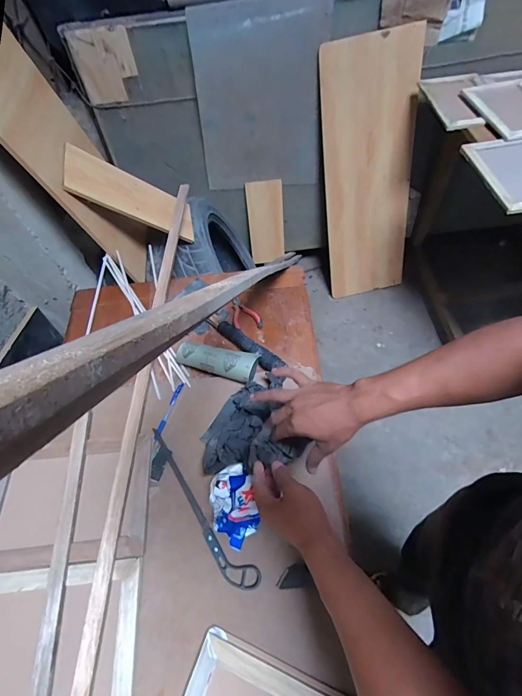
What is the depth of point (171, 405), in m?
0.712
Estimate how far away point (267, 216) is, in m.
1.576
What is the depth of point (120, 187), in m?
0.987
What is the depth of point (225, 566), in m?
0.617
